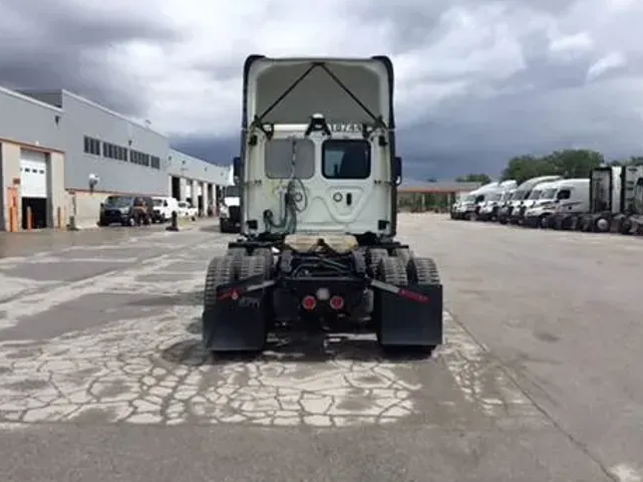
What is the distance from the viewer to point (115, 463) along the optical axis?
190 inches

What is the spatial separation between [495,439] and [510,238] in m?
29.7

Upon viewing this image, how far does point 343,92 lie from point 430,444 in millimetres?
6474

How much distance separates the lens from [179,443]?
522 centimetres

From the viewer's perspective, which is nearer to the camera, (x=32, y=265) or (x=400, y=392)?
(x=400, y=392)

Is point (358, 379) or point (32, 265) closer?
point (358, 379)

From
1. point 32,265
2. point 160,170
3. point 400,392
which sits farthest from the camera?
point 160,170

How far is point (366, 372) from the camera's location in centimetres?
734

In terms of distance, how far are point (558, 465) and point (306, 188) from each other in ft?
19.5

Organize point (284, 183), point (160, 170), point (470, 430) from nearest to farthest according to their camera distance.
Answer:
point (470, 430)
point (284, 183)
point (160, 170)

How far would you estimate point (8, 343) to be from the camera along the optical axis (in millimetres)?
8899

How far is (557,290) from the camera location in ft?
46.9

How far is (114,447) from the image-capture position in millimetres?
5123

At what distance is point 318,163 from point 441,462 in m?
5.85

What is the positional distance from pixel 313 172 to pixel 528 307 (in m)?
4.22

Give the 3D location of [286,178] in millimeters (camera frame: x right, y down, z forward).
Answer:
(-452, -806, 10205)

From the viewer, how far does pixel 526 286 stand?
49.2 ft

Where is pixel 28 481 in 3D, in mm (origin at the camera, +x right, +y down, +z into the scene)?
(-1684, 1384, 4536)

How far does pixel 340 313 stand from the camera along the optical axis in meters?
8.03

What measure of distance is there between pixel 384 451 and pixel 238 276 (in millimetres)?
3390

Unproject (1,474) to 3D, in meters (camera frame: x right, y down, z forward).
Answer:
(-1.88, 1.37, 4.64)

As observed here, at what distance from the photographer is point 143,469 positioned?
4726mm

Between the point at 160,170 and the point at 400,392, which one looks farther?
the point at 160,170
